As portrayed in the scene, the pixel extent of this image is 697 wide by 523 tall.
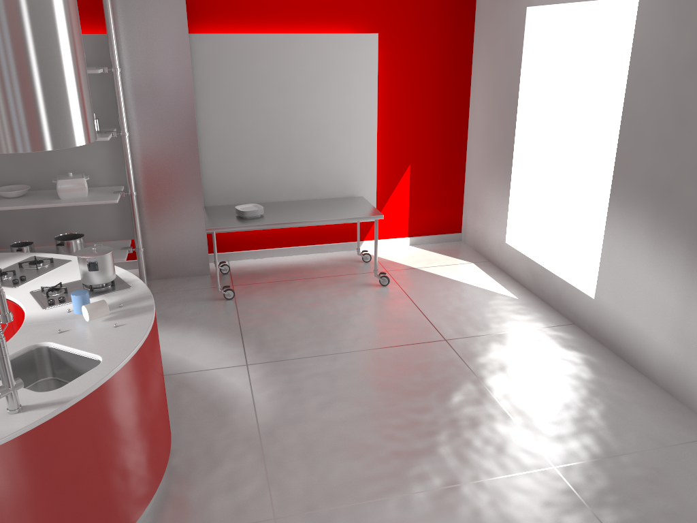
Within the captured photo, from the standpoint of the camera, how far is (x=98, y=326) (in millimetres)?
2869

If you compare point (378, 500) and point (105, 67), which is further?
point (105, 67)

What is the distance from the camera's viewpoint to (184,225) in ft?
18.6

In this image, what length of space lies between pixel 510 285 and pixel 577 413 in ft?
6.66

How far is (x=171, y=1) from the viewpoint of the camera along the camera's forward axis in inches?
197

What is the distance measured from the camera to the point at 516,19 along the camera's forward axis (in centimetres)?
528

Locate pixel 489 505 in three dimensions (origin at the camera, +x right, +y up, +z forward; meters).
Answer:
(0.70, -1.20, 2.97)

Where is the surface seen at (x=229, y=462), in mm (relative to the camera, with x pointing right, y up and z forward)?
(-650, -1091, 3284)

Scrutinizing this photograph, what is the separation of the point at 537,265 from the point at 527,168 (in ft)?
3.15

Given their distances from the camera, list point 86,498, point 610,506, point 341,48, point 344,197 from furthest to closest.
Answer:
1. point 344,197
2. point 341,48
3. point 610,506
4. point 86,498

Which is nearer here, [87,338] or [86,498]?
[86,498]

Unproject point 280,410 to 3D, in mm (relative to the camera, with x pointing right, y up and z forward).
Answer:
(-424, -921, 3740)

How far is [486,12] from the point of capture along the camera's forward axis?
19.1ft

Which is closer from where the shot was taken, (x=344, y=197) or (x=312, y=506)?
(x=312, y=506)

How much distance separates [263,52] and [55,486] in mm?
4139

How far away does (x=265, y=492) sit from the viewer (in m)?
3.07

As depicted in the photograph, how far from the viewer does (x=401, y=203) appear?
6523mm

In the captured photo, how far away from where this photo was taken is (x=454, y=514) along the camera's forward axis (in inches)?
115

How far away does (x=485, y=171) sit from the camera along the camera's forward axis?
612 cm

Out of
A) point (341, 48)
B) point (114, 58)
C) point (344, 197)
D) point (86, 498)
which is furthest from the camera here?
point (344, 197)

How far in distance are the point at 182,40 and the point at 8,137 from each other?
103 inches

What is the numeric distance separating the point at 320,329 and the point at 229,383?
3.22ft

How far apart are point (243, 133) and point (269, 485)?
3.45 meters
